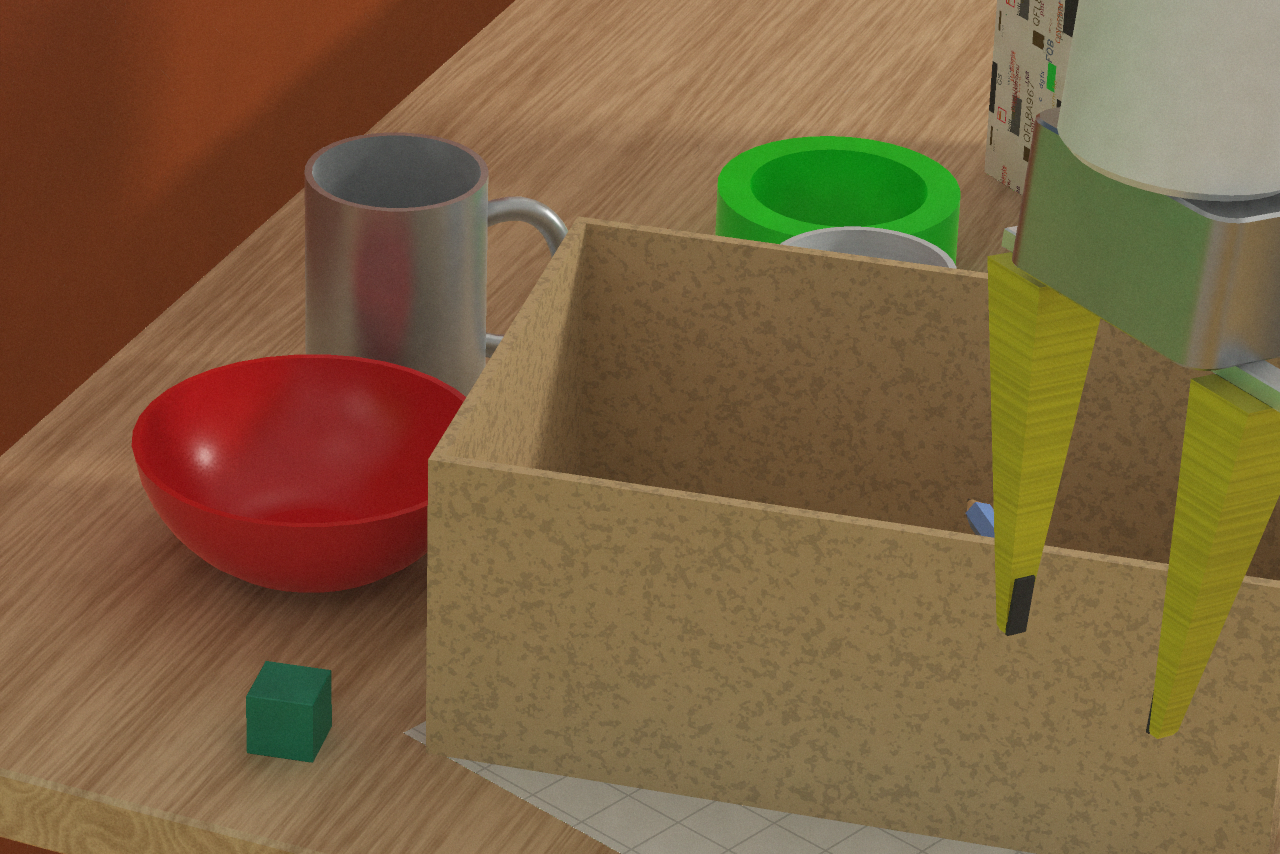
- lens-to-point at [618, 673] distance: 1.55 m
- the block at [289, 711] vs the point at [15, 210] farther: the point at [15, 210]
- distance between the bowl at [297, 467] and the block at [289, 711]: 0.19 m
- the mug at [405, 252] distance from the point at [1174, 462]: 0.31 m
